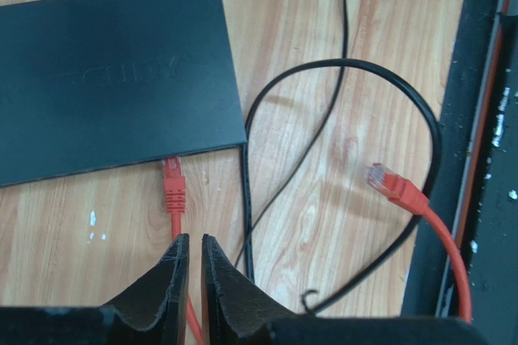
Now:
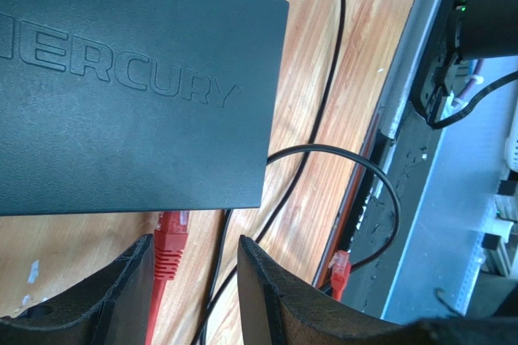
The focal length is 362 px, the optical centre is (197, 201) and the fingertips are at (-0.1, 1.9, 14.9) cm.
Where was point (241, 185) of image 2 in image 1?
[216, 127]
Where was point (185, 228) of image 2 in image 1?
[179, 172]
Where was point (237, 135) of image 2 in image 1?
[194, 92]
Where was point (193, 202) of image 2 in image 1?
[169, 149]
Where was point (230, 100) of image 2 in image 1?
[180, 68]
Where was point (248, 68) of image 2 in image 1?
[191, 39]
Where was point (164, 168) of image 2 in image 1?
[137, 130]
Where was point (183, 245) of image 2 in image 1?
[184, 185]
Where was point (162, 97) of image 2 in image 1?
[122, 85]
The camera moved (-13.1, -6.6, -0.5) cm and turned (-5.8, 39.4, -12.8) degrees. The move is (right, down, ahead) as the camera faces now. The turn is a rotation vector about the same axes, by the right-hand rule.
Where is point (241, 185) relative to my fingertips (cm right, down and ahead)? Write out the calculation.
In image 1: (216, 127)
Lens distortion: small
With the camera's turn undone = (216, 127) rotated by (5.8, -39.4, 12.8) degrees = (-43, 40)
Shift in x = -43 - 241 = -284 px
Pixels from centre = -43 - 197 = -240 px
Depth = (focal length * move right - pixels from centre * move ahead) / shift = (362 * (-13.1) - (-240) * (-0.5)) / (-284) = (-4742.2 - 120) / (-284) = -4862.2 / (-284) = 17.1 cm
Right of the camera = (x - centre x) * depth / focal length = (241 - 197) * 17.1 / 362 = 2.1 cm
Down from the camera = (y - centre y) * depth / focal length = (185 - 201) * 17.1 / 362 = -0.8 cm
Offset = (right, down, depth) - fingertips = (2.1, -0.8, 17.1) - (-0.1, 1.9, 14.9) = (2.2, -2.7, 2.2) cm
Between the fingers? no
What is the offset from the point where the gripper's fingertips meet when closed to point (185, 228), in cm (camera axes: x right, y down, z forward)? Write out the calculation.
In image 1: (179, 172)
Lens distortion: small
With the camera's turn undone = (179, 172) rotated by (5.8, -39.4, 12.8) degrees = (-116, 77)
Shift in x = -116 - 185 = -301 px
Pixels from centre = -116 - 197 = -313 px
Depth = (focal length * move right - pixels from centre * move ahead) / shift = (362 * (-13.1) - (-313) * (-0.5)) / (-301) = (-4742.2 - 156.5) / (-301) = -4898.7 / (-301) = 16.3 cm
Right of the camera = (x - centre x) * depth / focal length = (185 - 197) * 16.3 / 362 = -0.5 cm
Down from the camera = (y - centre y) * depth / focal length = (228 - 201) * 16.3 / 362 = 1.2 cm
Offset = (right, down, depth) - fingertips = (-0.5, 1.2, 16.3) - (-0.1, 1.9, 14.9) = (-0.4, -0.7, 1.4) cm
Between the fingers? maybe
